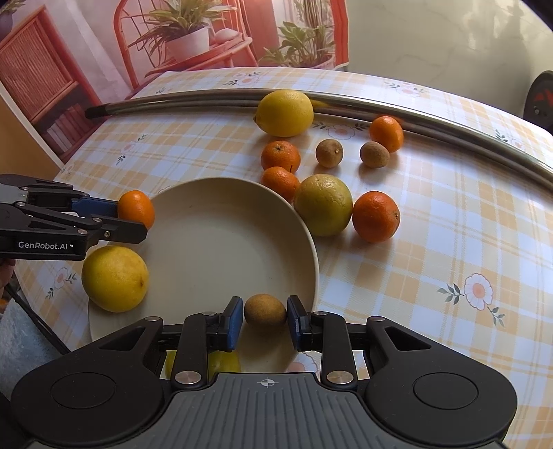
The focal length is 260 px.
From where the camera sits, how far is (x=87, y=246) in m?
0.137

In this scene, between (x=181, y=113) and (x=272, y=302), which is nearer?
(x=272, y=302)

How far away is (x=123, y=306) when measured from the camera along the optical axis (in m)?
0.175

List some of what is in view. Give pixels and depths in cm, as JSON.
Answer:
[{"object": "greenish-yellow citrus", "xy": [323, 204], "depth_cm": 17.8}, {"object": "large lemon", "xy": [284, 112], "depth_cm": 24.4}, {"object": "small brown fruit", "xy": [265, 309], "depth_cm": 13.4}, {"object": "metal rod", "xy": [172, 100], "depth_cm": 37.0}]

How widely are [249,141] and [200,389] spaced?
0.283 m

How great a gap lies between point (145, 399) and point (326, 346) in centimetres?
5.4

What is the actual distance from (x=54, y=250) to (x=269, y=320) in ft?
0.440

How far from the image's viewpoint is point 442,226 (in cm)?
18.6

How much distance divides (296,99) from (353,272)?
18.4 centimetres

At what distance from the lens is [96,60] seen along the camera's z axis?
464 millimetres

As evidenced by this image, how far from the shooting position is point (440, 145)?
0.757ft

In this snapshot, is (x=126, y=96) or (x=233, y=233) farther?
(x=126, y=96)

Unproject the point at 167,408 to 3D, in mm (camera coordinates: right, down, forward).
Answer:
(-22, 38, 47)

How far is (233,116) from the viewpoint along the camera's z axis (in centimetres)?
32.9

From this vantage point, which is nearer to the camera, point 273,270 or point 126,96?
point 273,270

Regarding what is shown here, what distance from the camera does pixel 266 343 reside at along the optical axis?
0.152 m

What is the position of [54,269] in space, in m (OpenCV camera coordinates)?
(-0.284, 0.038, 0.260)

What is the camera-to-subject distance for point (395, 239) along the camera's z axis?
191 mm
